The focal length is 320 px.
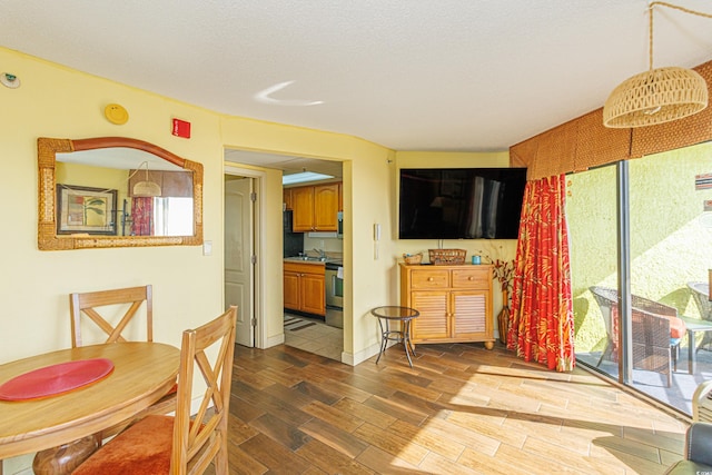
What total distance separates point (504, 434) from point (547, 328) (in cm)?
145

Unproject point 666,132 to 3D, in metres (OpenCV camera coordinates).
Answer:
(2.04, -0.69, 2.12)

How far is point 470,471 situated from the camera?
5.99 ft

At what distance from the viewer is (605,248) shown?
2.90m

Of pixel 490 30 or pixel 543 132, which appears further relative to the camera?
pixel 543 132

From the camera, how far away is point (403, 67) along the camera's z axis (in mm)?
1893

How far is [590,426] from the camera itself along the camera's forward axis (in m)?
2.21

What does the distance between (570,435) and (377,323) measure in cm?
199

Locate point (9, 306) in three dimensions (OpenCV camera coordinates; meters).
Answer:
(-1.84, 0.37, 1.72)

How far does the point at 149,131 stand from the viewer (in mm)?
2225

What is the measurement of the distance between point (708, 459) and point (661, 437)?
1087 mm

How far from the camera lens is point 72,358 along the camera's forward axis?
1.59m

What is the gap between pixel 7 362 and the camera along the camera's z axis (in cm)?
170

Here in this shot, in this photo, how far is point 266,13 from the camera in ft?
4.66

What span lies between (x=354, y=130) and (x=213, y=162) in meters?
1.34

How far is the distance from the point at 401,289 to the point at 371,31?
2.87 m

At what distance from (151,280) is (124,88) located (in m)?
1.29

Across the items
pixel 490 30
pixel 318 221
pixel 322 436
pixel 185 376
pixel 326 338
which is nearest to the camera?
pixel 185 376

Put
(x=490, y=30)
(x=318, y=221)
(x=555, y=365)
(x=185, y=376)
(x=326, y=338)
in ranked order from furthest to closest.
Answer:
1. (x=318, y=221)
2. (x=326, y=338)
3. (x=555, y=365)
4. (x=490, y=30)
5. (x=185, y=376)

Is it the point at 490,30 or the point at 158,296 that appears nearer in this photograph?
the point at 490,30

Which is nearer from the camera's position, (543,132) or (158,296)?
(158,296)

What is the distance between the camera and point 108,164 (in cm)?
203

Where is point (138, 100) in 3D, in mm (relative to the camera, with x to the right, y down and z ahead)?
(-1464, -921, 2172)
